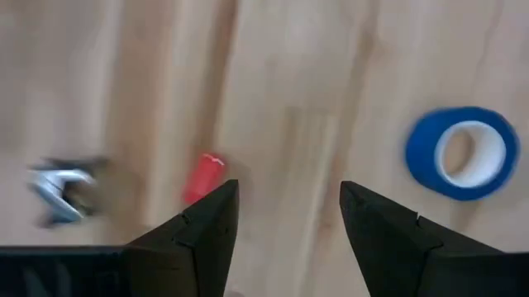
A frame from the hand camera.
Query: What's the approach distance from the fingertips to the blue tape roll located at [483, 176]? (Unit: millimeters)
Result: approx. 65 millimeters
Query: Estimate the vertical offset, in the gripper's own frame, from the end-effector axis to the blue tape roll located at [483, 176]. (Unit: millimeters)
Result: down 21 millimeters
